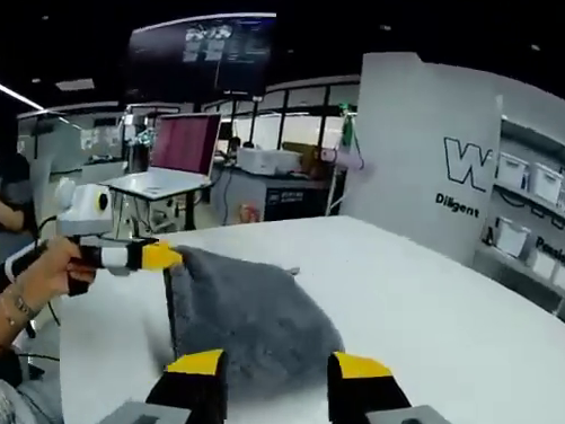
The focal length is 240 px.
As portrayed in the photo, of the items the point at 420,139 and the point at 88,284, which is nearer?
the point at 88,284

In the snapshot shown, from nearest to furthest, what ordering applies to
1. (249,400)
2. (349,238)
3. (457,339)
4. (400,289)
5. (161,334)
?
(249,400) < (161,334) < (457,339) < (400,289) < (349,238)

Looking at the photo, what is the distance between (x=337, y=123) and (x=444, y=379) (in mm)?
3769

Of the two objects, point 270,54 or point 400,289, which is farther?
point 270,54

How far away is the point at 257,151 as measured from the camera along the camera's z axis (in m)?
2.334

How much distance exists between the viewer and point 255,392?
0.721ft

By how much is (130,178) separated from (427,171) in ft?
8.498

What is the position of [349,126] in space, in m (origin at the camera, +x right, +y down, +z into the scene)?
(0.757, -0.991, 2.539)

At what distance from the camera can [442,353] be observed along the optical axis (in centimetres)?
29.8

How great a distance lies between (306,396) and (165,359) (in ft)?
0.629

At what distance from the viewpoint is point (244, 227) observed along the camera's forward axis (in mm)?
800

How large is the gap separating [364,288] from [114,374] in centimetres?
51.9

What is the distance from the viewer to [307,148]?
9.430 ft

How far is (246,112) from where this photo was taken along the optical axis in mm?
5178

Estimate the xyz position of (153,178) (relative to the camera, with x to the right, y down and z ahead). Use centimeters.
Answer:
(-46.2, -13.1, 76.8)

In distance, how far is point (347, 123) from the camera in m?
2.559

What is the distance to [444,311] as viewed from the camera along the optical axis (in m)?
0.430

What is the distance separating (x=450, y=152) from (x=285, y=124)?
10.065ft

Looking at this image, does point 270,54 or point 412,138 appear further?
point 412,138

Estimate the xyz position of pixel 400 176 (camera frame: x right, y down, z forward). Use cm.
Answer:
(132.8, -42.8, 243.2)

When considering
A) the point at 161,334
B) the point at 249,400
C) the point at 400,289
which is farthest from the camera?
the point at 400,289

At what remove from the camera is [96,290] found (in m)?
0.333

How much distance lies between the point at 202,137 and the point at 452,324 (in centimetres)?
93.6
